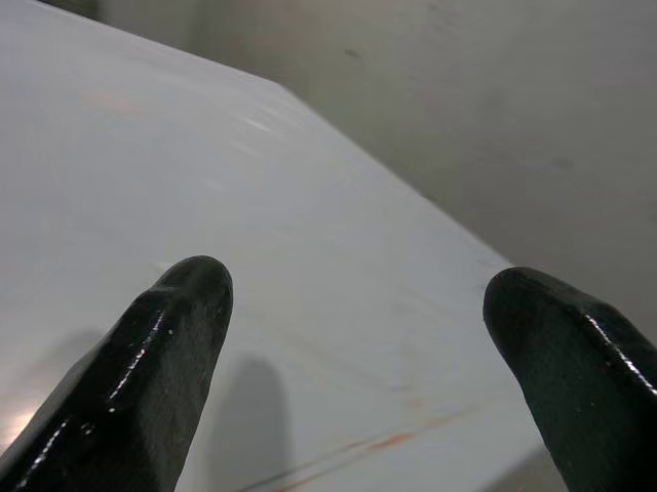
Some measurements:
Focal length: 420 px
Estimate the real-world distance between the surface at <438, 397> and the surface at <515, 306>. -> 13.7 cm
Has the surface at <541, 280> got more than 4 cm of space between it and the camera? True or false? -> true
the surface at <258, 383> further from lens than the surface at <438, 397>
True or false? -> false
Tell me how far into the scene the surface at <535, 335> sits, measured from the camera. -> 8.3 cm
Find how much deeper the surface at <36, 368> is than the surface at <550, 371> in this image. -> 5.7 cm
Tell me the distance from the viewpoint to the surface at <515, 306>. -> 9.1 cm
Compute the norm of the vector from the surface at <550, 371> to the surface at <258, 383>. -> 12.0 cm
